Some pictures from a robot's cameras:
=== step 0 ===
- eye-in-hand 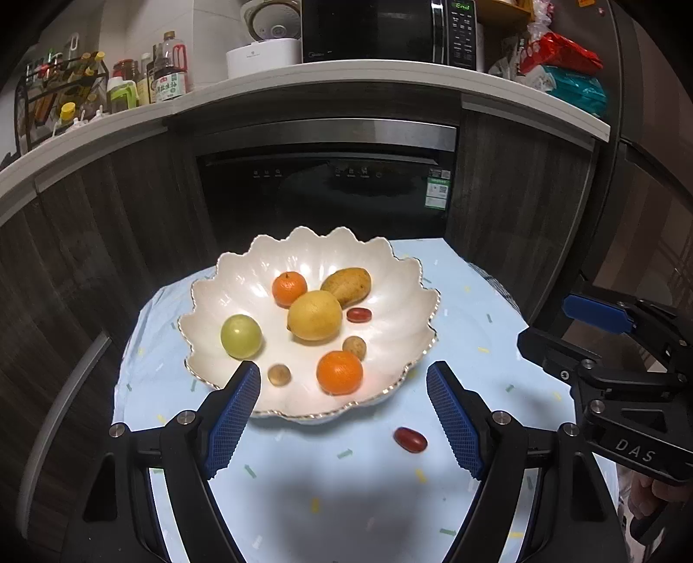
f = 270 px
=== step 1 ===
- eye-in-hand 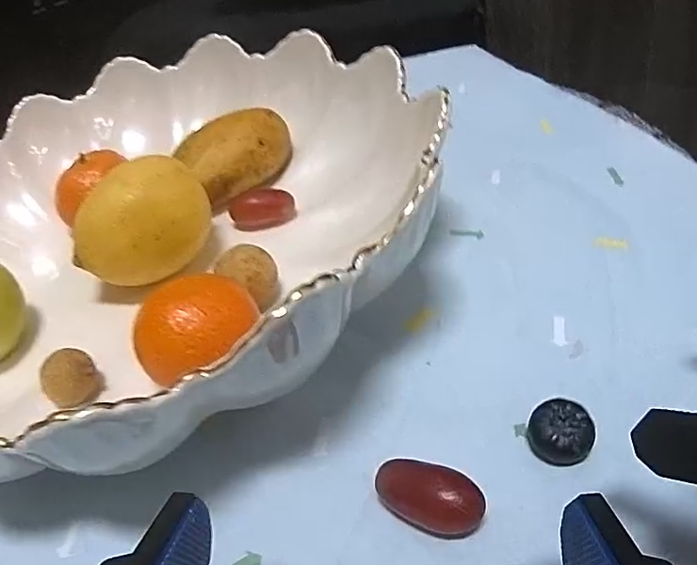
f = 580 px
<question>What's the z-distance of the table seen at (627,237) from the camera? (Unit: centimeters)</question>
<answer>24.2</answer>
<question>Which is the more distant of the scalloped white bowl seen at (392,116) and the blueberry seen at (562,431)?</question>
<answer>scalloped white bowl</answer>
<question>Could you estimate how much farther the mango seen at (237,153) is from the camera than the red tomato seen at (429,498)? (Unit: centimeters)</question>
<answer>12.6</answer>
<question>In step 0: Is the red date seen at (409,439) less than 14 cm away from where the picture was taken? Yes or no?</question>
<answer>No</answer>
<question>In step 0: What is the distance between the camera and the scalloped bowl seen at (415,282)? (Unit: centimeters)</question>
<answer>31.1</answer>
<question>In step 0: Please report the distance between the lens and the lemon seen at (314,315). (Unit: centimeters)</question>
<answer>27.8</answer>
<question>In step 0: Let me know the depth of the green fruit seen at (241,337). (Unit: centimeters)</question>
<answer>26.3</answer>
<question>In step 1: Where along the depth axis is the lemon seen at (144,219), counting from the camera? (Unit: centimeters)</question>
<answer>22.3</answer>
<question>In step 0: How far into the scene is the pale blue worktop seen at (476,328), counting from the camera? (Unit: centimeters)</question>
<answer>31.7</answer>
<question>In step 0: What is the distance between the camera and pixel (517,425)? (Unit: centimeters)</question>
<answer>6.5</answer>
